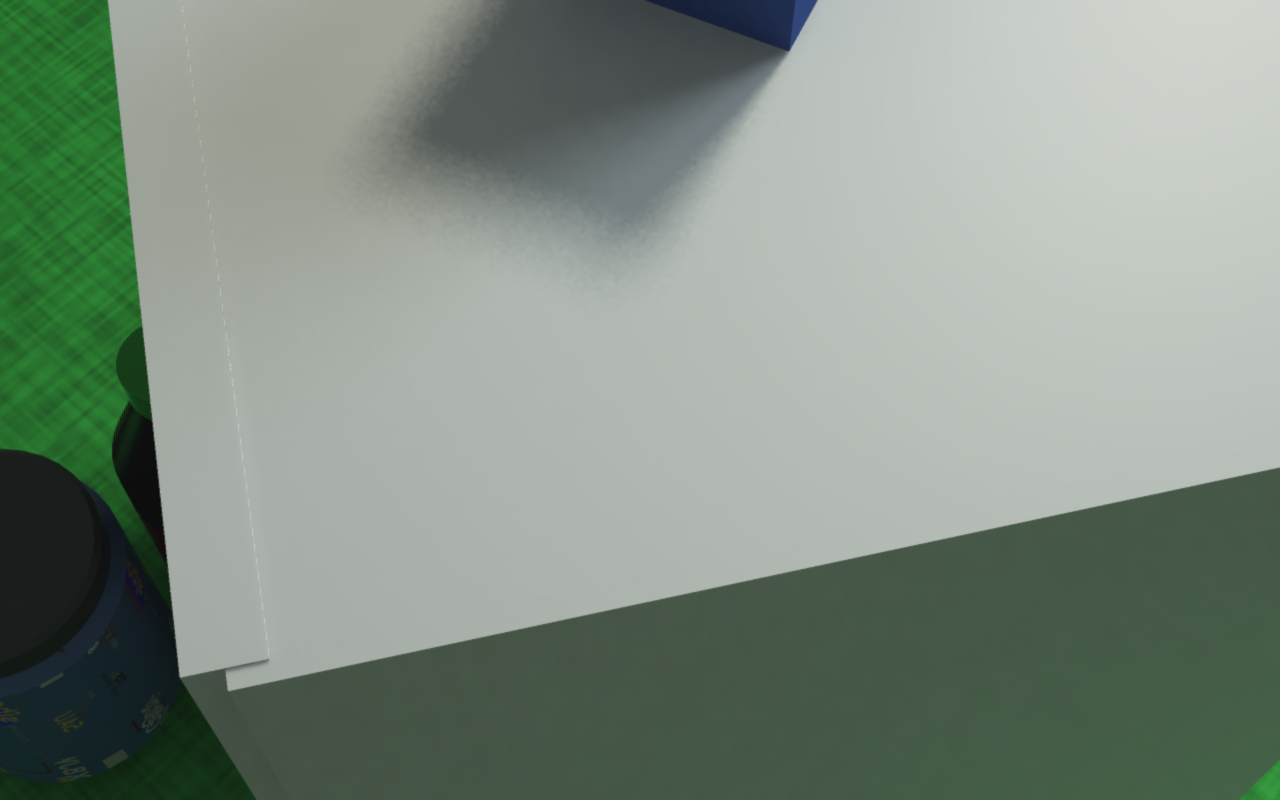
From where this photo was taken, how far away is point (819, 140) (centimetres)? 30.8
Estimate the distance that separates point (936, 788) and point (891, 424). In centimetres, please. 14.7
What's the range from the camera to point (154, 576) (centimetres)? 67.3
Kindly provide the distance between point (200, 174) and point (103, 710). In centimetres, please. 34.2
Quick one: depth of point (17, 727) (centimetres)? 57.6
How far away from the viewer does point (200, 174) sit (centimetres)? 30.3
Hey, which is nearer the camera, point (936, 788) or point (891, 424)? point (891, 424)
